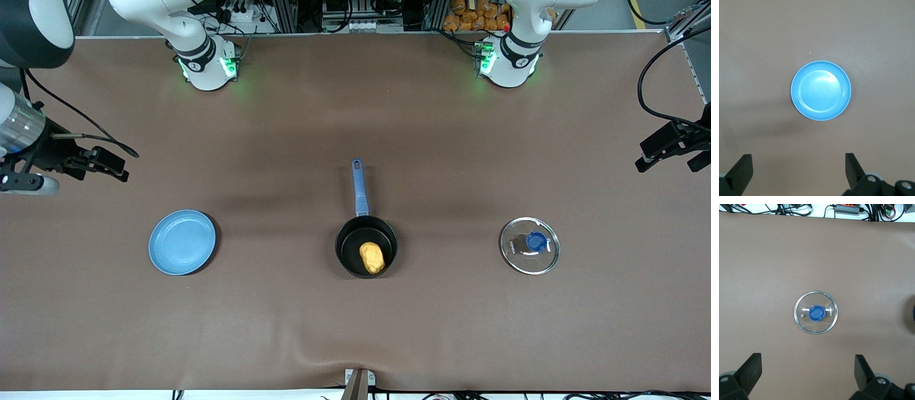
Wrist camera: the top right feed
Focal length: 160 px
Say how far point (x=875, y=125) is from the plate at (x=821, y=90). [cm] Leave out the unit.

22.3

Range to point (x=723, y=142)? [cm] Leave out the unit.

56.8

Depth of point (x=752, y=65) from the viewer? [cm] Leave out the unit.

53.6

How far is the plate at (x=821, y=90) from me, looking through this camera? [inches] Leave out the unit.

21.0

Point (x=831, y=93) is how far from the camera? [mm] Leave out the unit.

535

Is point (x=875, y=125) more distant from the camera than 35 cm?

yes

